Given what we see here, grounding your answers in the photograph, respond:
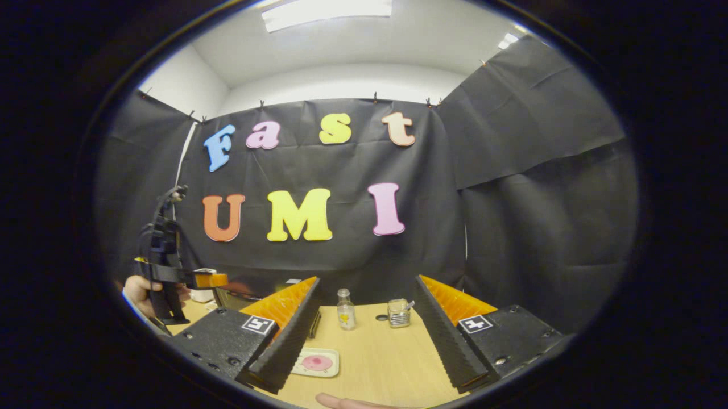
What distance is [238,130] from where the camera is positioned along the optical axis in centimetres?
94.8

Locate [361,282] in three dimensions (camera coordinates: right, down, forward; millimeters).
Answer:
(-21, 437, 885)

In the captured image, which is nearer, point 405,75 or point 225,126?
point 225,126

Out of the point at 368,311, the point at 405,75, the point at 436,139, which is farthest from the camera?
the point at 405,75

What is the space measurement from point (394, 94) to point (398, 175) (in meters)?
0.867

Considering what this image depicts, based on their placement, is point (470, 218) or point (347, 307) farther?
point (470, 218)

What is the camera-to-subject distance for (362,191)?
3.220 ft

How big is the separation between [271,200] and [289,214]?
5.61 inches

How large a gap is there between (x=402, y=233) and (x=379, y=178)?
363 mm

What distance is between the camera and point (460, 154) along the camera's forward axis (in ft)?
3.079

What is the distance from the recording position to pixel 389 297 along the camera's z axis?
87.4cm

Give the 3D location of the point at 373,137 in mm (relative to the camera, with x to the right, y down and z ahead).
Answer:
(49, -498, 1051)

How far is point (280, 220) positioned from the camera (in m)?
0.898

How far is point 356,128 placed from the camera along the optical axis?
3.485 ft

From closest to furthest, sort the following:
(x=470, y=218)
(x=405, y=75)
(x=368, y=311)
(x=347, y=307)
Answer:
1. (x=347, y=307)
2. (x=368, y=311)
3. (x=470, y=218)
4. (x=405, y=75)

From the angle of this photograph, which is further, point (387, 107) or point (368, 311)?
point (387, 107)

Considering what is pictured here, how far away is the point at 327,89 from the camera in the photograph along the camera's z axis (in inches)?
47.21

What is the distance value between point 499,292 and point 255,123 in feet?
5.947

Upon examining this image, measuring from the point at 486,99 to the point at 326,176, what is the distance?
40.81 inches

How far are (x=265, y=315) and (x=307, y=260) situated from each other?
872 millimetres

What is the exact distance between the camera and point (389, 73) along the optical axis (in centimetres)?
141.7

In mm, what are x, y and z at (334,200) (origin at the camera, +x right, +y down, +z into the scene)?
(-166, -45, 960)

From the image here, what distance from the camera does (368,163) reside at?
3.303ft
